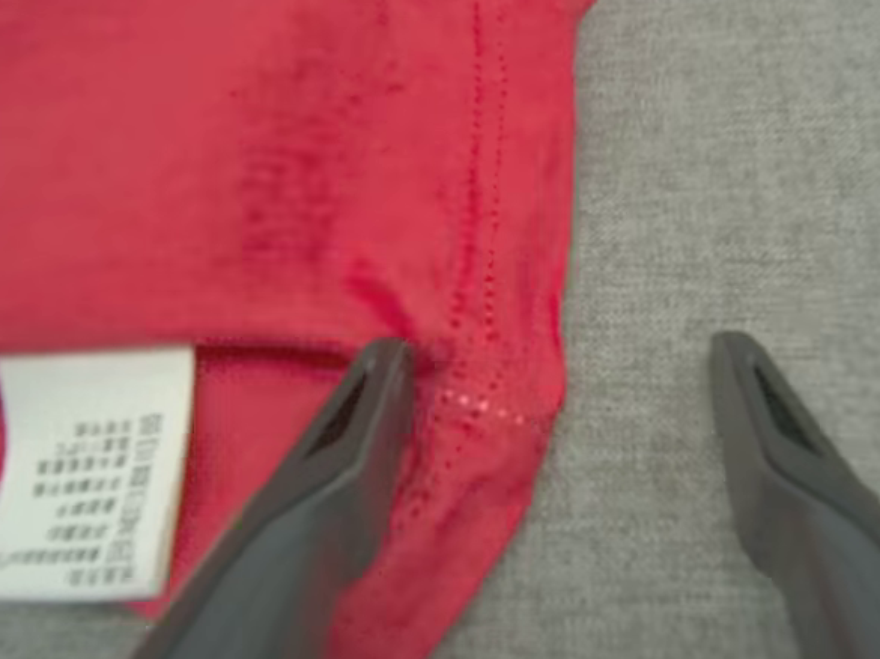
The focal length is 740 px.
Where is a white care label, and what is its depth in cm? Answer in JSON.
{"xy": [72, 546], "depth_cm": 9.0}
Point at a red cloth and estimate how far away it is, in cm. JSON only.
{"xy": [72, 39], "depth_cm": 14.3}
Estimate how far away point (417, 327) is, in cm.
10.7
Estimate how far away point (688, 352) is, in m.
0.105
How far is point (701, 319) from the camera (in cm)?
10.7
